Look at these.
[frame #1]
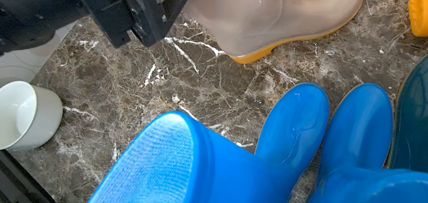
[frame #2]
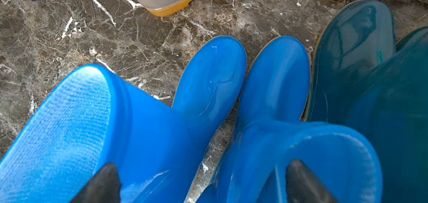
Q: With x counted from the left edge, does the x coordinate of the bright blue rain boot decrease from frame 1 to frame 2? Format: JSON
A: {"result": "yes"}
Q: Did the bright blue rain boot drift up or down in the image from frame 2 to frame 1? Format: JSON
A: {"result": "down"}
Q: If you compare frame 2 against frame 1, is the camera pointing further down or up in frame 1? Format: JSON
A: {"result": "up"}
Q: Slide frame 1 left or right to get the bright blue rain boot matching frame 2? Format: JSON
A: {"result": "left"}
